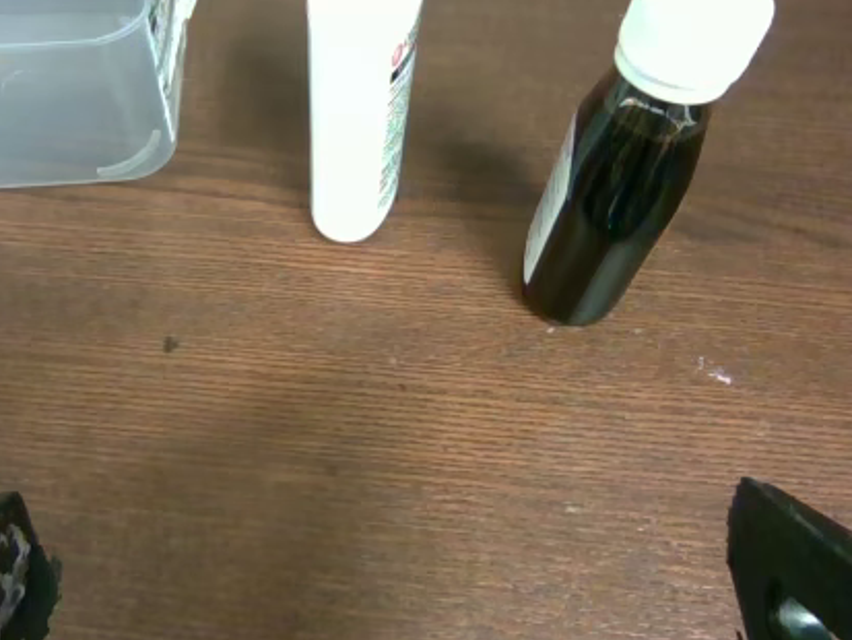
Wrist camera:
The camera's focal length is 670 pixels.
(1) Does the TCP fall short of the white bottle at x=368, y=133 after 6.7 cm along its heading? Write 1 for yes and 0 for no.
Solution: 1
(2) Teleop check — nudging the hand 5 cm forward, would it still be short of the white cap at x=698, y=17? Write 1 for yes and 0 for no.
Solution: 1
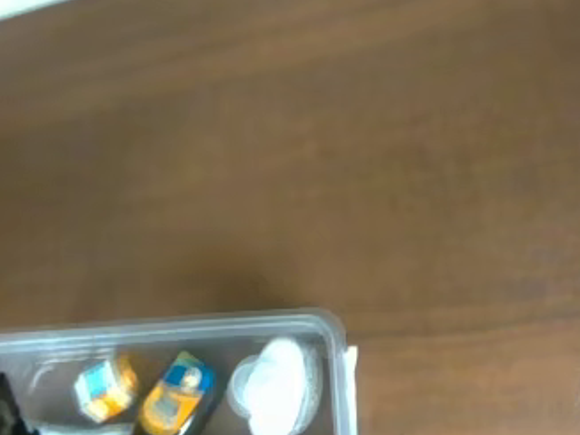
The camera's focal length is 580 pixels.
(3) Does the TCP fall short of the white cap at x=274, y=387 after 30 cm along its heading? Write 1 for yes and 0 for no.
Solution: 0
